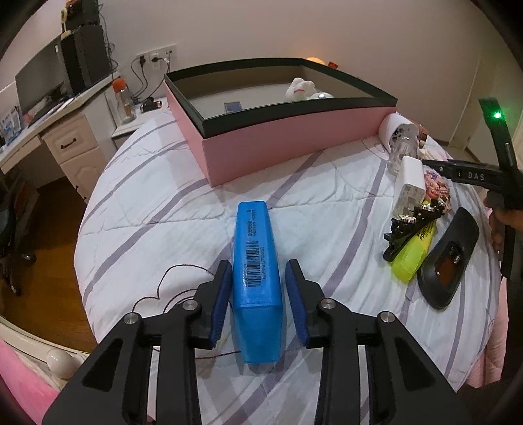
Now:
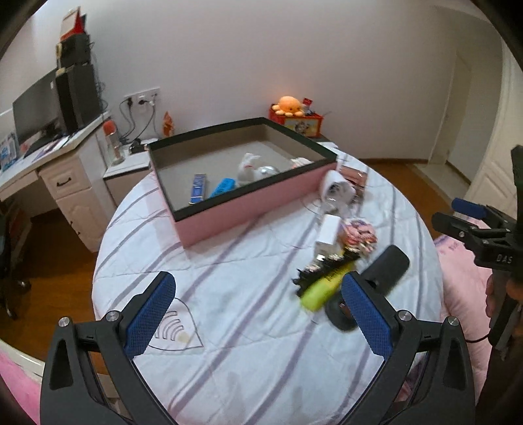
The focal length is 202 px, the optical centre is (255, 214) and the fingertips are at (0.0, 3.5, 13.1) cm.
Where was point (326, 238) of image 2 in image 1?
[415, 181]
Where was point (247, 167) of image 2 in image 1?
[299, 91]
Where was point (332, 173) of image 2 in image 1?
[396, 116]
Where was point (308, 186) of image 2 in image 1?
[368, 127]
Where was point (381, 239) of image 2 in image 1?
[451, 200]
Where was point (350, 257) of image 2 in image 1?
[438, 212]
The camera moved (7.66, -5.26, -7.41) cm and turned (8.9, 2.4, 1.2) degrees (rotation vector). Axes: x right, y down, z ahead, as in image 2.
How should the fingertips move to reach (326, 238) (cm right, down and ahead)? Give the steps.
Same point in image 1: (415, 181)
Lens distortion: too large to triangulate
Estimated depth ≈ 21.6 cm
Right of the camera ≈ 7.9 cm
Down from the camera ≈ 2.7 cm
From the fingertips = (right, down, depth) - fingertips = (7.9, 2.7, 21.6) - (0.0, 3.5, 13.1) = (7.9, -0.8, 8.5) cm
Between the fingers? no
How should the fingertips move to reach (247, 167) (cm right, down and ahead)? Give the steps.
Same point in image 1: (299, 91)
Lens distortion: too large to triangulate
Estimated depth ≈ 29.1 cm
Right of the camera ≈ -1.2 cm
Down from the camera ≈ -7.0 cm
From the fingertips = (right, down, depth) - fingertips = (-1.2, -7.0, 29.1) - (0.0, 3.5, 13.1) = (-1.2, -10.5, 16.0) cm
Between the fingers? no
